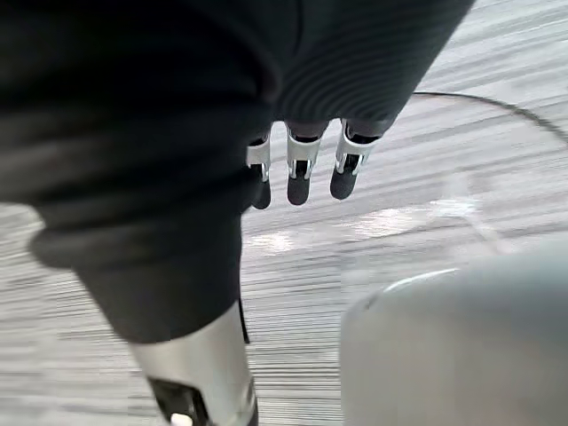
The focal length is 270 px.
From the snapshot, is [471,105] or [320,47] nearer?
[320,47]

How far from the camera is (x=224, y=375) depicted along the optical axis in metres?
0.069

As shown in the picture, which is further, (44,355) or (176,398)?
(44,355)

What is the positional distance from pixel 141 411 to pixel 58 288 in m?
0.425

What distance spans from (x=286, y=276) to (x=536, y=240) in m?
0.450

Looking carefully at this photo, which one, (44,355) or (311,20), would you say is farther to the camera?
(44,355)

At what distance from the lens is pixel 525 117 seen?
1.672ft

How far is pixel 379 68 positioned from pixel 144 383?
74.8 cm

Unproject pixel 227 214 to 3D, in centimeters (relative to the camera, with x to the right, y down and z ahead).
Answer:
(-1.1, -0.2, 6.1)

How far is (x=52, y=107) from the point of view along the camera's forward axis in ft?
0.129

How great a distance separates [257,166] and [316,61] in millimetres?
73

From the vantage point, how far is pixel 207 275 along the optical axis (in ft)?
0.203

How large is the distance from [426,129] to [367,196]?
7.30 inches

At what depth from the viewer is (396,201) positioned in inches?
21.29

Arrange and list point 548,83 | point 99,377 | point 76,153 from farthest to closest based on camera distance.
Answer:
1. point 99,377
2. point 548,83
3. point 76,153

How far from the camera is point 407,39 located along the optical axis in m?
0.063

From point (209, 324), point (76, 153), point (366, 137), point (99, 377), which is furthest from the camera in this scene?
point (99, 377)

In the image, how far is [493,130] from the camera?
1.708 ft

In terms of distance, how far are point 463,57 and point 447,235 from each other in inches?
15.68

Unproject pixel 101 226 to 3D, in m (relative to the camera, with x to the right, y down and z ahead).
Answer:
(-0.032, 0.001, 0.049)

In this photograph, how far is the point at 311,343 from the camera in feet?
1.723

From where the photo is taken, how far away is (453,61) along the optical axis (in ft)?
1.895

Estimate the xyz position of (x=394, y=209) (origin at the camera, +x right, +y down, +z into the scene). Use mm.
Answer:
(236, -30, 539)
